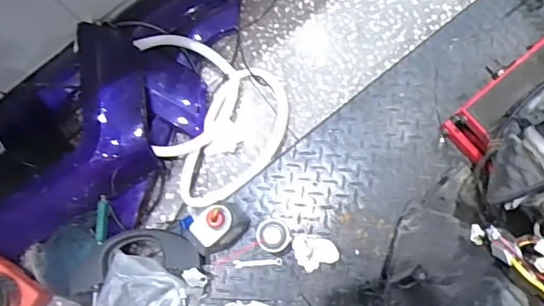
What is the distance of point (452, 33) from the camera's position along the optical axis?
1.154 metres

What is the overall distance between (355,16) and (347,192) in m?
0.559

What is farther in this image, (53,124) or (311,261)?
(53,124)

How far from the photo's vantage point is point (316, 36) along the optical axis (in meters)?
1.462

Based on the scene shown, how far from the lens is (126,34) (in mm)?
1537

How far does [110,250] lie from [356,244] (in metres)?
0.613

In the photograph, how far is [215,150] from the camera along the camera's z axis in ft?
4.939

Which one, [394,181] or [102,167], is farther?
[102,167]

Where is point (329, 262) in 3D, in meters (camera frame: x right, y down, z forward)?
(0.127, 0.242, 1.115)

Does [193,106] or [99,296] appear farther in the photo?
[193,106]

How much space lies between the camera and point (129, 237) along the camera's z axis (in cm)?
127.0

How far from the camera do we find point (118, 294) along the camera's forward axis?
47.89 inches

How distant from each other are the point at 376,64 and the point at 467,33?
29.7 centimetres

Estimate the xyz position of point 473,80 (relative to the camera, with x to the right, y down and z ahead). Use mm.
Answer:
(450, -161, 1132)

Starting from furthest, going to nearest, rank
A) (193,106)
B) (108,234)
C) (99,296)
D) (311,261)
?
(193,106) → (108,234) → (99,296) → (311,261)

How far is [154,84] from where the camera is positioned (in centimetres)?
153.0

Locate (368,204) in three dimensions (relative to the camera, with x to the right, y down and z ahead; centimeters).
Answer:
(21.4, 11.4, 112.6)

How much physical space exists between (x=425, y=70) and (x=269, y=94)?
472 mm

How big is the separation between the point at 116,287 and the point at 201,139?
1.642 ft

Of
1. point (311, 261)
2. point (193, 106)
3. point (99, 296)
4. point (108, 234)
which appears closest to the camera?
point (311, 261)

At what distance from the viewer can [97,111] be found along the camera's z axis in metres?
1.598

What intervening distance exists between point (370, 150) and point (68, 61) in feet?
3.196

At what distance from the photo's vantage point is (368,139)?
45.94 inches
